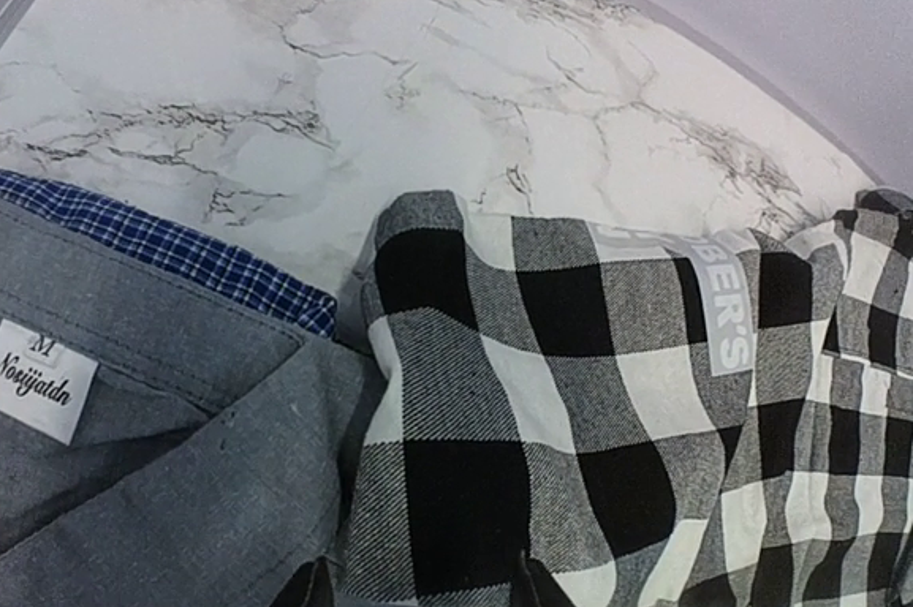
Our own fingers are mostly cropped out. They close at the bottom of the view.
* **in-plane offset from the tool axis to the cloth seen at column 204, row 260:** Left 0.067m, up 0.036m.
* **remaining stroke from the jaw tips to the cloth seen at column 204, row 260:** 0.086m.
